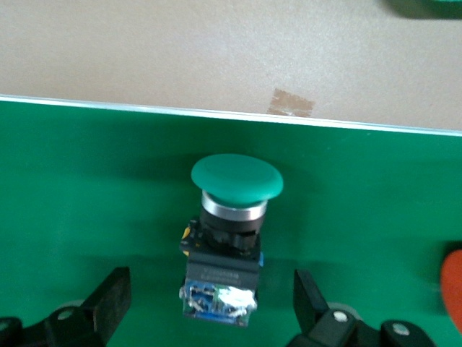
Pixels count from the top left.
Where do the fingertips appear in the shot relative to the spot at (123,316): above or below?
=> The fingertips appear above the spot at (123,316) in the shot.
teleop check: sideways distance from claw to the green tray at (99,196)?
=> Best guess: 5.9 cm left.
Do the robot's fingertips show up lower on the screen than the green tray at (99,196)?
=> Yes.
